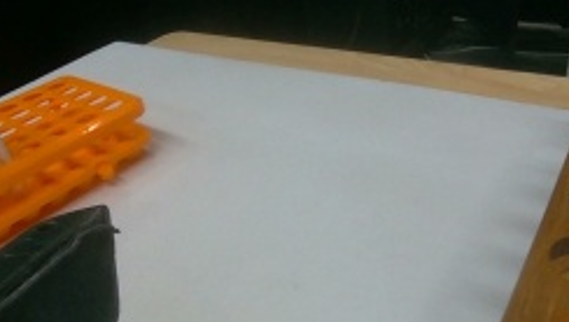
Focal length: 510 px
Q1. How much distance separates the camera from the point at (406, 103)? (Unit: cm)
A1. 42.6 centimeters

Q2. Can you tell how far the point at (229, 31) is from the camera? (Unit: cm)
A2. 177.4 centimeters

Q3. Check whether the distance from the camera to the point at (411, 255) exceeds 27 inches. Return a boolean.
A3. false

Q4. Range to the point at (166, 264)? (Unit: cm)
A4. 30.7 centimeters

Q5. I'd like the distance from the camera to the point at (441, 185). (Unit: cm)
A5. 32.7 centimeters

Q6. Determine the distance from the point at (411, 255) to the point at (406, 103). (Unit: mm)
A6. 181 millimeters

